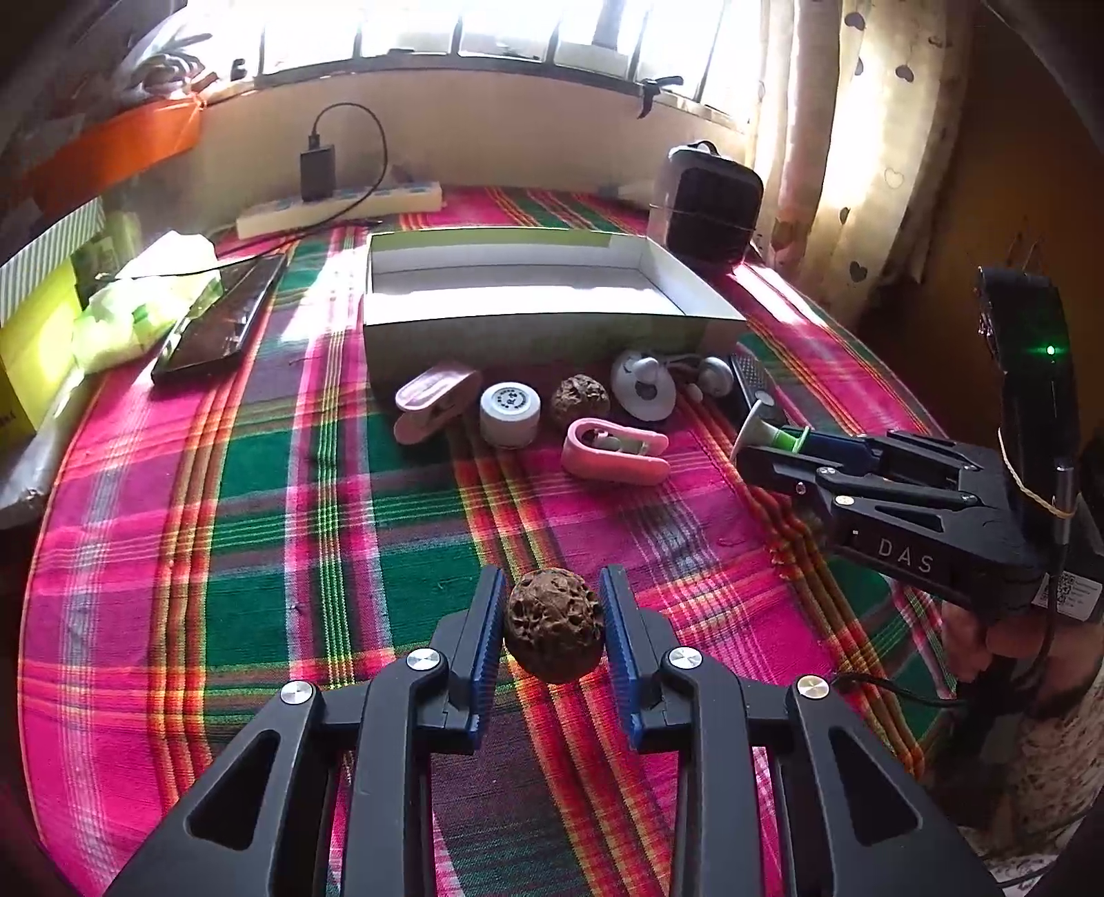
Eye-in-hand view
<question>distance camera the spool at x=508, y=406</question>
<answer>18.5 centimeters</answer>
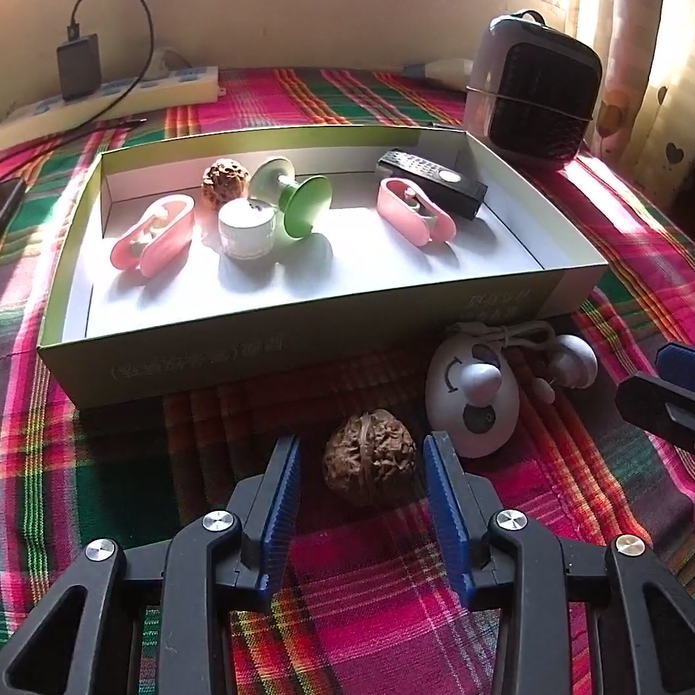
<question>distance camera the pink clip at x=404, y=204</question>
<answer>20.3 centimeters</answer>
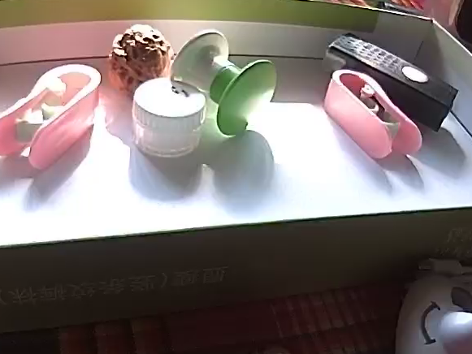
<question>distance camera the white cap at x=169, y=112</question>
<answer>17.1 centimeters</answer>
